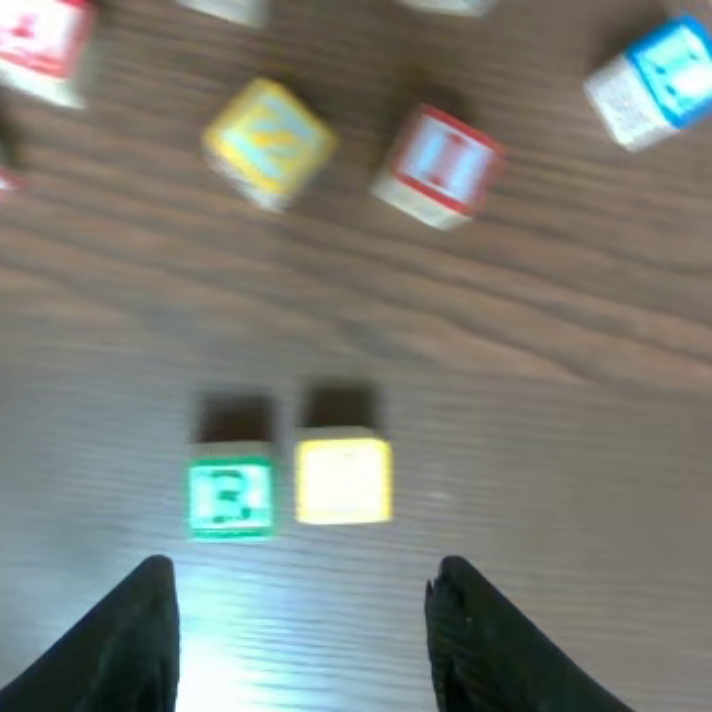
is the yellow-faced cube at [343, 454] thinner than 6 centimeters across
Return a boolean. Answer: True
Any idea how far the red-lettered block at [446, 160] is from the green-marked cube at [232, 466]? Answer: 13.2 centimeters.
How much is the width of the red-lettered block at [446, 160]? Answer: 3.5 centimeters.
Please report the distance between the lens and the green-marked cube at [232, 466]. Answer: 23.0 centimeters.
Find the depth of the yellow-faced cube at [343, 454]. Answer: 23.3 centimeters.
